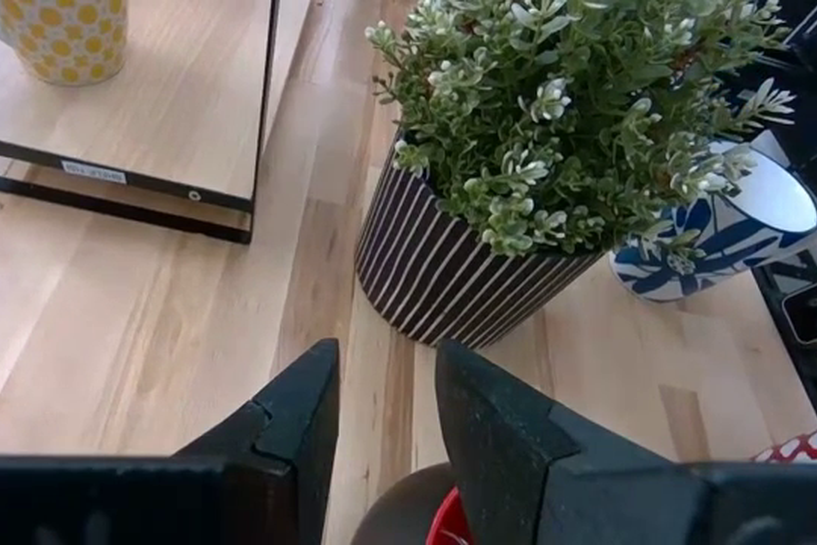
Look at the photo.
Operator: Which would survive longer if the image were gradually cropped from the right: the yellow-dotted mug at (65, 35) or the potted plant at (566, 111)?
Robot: The yellow-dotted mug
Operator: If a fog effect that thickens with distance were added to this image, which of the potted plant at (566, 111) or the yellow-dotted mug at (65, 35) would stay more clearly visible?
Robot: The potted plant
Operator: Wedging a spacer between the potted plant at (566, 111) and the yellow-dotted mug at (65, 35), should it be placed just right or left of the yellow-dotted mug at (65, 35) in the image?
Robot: Right
